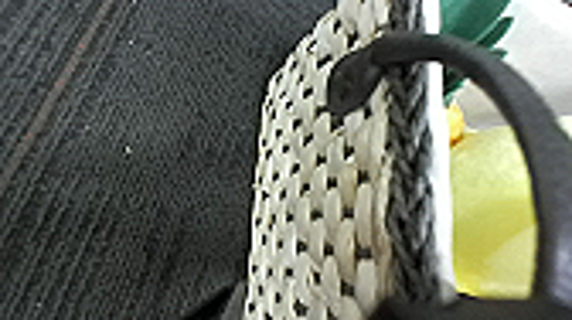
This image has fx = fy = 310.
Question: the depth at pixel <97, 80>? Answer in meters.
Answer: 0.231 m, roughly.

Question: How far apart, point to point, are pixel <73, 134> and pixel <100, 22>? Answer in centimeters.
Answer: 9.5 cm or so.

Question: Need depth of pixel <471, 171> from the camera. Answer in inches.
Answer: Roughly 6.3 in.

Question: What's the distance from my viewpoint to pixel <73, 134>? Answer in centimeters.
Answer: Depth: 21.7 cm.

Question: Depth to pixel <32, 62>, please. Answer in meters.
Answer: 0.216 m.

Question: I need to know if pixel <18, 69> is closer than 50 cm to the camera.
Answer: yes

